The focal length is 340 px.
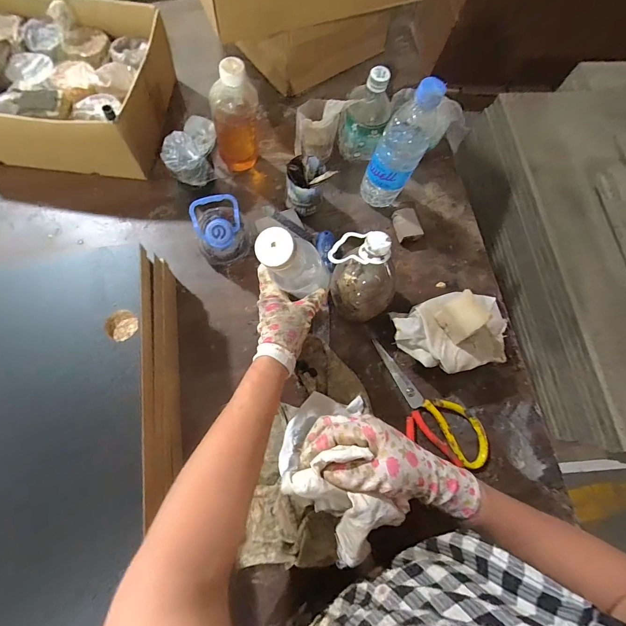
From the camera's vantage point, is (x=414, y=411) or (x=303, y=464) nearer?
(x=303, y=464)

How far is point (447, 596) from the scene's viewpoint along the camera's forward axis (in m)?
0.25

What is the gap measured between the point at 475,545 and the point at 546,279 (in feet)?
1.98

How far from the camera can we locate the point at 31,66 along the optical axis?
1.609 feet

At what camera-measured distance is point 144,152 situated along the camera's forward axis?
0.52m

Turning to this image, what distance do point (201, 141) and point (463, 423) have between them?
22.26 inches

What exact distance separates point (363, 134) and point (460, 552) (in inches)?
22.25

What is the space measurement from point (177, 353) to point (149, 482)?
0.18m

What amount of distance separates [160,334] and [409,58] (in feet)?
2.28

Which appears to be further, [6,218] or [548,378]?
[548,378]

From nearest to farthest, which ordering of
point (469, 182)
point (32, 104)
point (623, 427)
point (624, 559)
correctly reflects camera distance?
1. point (624, 559)
2. point (32, 104)
3. point (623, 427)
4. point (469, 182)

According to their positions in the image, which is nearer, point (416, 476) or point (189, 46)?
point (416, 476)

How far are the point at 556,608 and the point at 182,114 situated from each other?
2.525 ft

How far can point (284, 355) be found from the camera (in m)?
0.38

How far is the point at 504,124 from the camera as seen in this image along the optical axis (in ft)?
2.57

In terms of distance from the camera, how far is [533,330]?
0.75 metres

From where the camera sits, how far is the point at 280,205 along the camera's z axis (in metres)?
0.57

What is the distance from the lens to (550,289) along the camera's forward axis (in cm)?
70.9

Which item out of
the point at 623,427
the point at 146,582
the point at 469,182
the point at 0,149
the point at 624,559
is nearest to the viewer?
the point at 146,582

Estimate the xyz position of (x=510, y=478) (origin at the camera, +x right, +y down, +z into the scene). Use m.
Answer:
(0.260, 0.219, 0.472)

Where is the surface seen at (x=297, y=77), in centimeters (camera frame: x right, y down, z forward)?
(-2.9, -43.3, 59.5)

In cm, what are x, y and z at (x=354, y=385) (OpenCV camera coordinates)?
(5.6, 9.9, 47.6)

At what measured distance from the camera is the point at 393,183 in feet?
1.69
